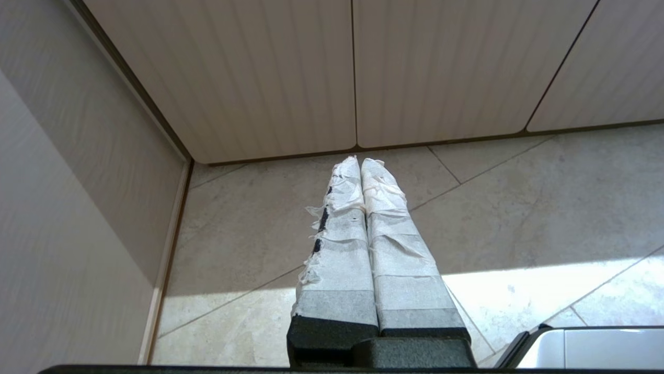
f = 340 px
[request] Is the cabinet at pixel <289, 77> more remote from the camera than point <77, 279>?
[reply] Yes
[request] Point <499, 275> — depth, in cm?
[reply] The depth is 71.8 cm.
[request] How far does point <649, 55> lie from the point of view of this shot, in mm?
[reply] Approximately 678 mm.
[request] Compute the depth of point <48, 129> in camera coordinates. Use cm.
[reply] Roughly 49.3 cm from the viewpoint.
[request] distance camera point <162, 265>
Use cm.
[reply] Somewhere near 75.7 cm.
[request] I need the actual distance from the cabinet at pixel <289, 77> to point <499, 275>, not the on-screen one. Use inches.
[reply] That's roughly 23.6 in.
